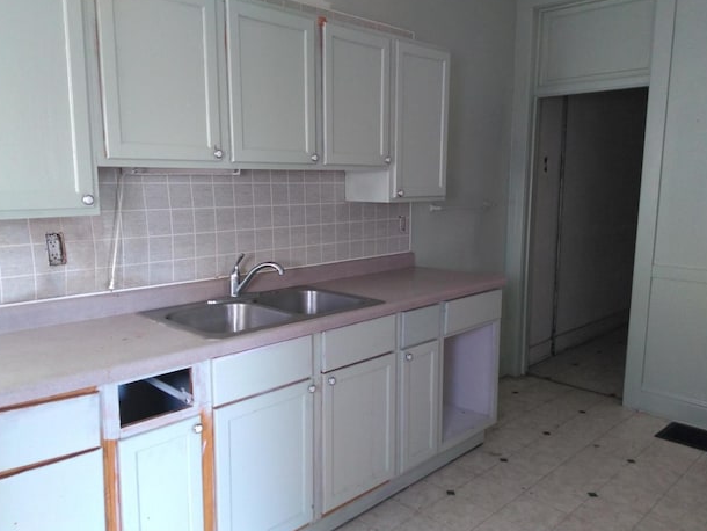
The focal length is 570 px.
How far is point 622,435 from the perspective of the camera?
127 inches

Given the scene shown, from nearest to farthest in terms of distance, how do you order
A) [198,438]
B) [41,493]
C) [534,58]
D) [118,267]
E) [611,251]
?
[41,493], [198,438], [118,267], [534,58], [611,251]

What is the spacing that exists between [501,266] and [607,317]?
6.08ft

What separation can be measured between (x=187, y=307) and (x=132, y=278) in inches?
9.1

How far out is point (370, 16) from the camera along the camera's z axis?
2934 millimetres

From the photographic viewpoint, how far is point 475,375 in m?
3.13

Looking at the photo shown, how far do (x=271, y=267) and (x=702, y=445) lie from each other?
8.30ft

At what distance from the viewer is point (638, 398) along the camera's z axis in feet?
11.6

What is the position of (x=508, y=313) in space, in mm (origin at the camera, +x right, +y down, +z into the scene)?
(1115, 347, 4115)

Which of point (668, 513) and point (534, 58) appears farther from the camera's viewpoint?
point (534, 58)

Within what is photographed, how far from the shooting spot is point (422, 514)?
2.46 m

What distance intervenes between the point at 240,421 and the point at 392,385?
0.78 m

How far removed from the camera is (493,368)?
3.06 meters

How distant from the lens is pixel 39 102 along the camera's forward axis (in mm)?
1648

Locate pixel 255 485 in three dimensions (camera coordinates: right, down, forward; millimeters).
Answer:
(-338, 757, 1972)

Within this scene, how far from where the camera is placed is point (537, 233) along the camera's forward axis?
14.0ft

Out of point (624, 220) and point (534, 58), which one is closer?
point (534, 58)

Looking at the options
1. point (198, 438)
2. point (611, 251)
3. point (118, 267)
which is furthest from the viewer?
point (611, 251)

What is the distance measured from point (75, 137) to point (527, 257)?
313cm

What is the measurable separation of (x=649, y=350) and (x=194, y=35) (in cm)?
308

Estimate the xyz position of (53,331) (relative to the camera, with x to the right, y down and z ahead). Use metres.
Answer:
(-1.01, 0.22, 1.92)

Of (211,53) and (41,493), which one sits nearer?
(41,493)

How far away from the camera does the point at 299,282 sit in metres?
2.75
